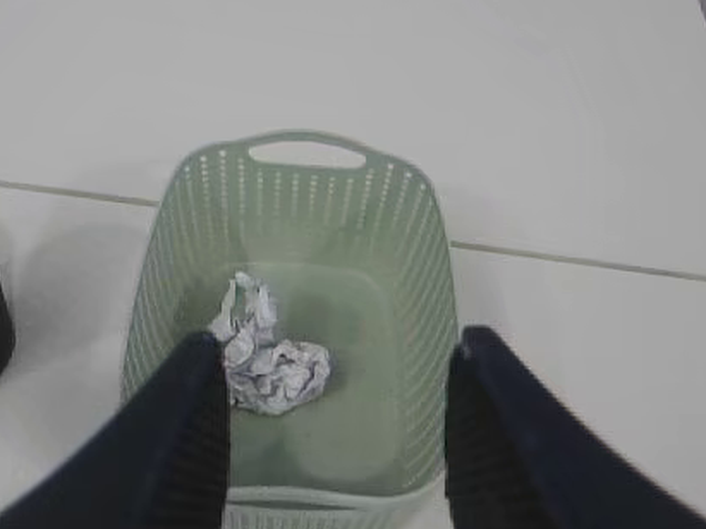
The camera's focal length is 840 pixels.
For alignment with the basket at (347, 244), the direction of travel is right.
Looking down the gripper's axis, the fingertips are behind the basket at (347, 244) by 362 millimeters.
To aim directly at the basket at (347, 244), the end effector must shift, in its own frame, down.
